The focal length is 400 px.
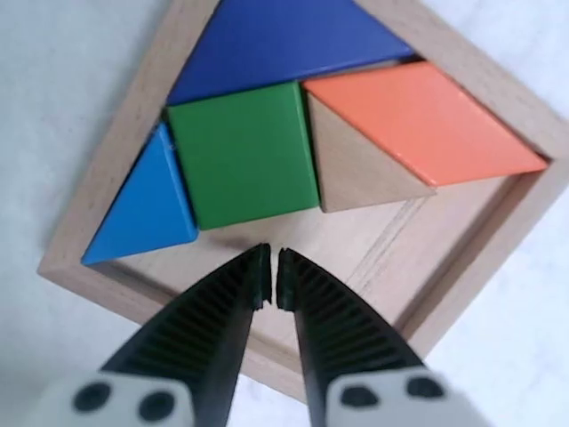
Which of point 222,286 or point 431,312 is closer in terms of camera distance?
point 222,286

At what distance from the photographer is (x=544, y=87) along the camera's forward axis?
0.125 m

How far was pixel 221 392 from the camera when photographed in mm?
89

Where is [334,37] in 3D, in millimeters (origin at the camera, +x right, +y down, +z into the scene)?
(12, -47, 108)

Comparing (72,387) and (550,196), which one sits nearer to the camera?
(72,387)

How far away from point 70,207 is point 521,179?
0.453 ft

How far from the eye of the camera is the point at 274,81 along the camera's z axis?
0.363 feet

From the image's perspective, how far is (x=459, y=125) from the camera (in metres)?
0.116

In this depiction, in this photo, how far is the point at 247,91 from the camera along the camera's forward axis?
0.110 meters

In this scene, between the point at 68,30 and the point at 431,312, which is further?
the point at 431,312

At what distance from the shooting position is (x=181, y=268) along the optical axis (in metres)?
0.132

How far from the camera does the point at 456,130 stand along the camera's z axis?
11.6 cm

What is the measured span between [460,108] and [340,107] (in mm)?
34

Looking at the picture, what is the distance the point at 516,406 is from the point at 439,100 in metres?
0.124

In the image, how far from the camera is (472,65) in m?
0.113

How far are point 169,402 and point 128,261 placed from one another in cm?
7.2

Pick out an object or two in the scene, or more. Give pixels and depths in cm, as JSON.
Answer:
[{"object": "green square", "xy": [245, 150], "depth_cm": 11.4}]

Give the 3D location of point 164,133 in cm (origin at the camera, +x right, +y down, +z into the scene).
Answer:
(-3.6, -2.3, 11.3)
